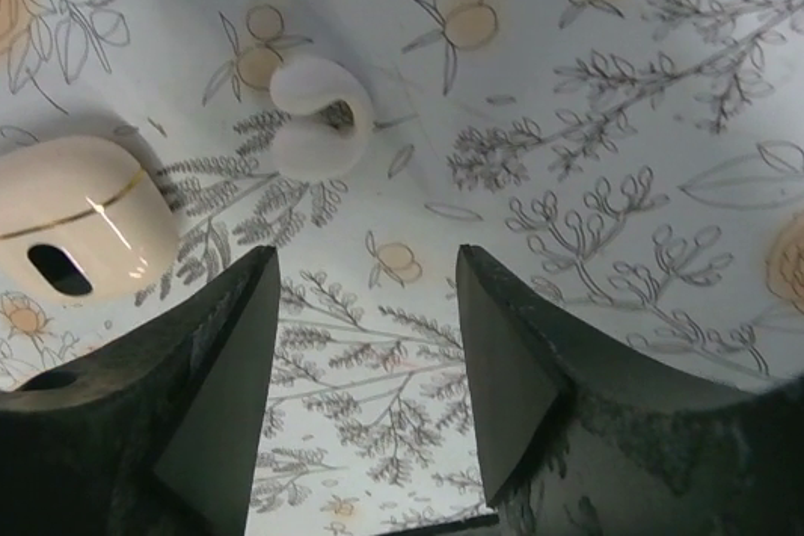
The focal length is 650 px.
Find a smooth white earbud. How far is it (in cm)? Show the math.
Pixel: (317, 151)
Opposite edges: (290, 119), (373, 115)
Size in pixels = √((373 - 290)² + (119 - 115)²) = 83 px
True size ≈ 2.0 cm
Depth = focal length · true size / size in pixels = 650 · 2.0 / 83 = 15.7 cm
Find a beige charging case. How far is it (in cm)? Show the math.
Pixel: (64, 207)
Opposite edges: (8, 154), (142, 287)
Size in pixels = √((142 - 8)² + (287 - 154)²) = 189 px
True size ≈ 4.6 cm
Depth = focal length · true size / size in pixels = 650 · 4.6 / 189 = 15.8 cm
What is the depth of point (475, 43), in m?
0.135
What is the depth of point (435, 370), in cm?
19.5
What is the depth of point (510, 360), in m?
0.091
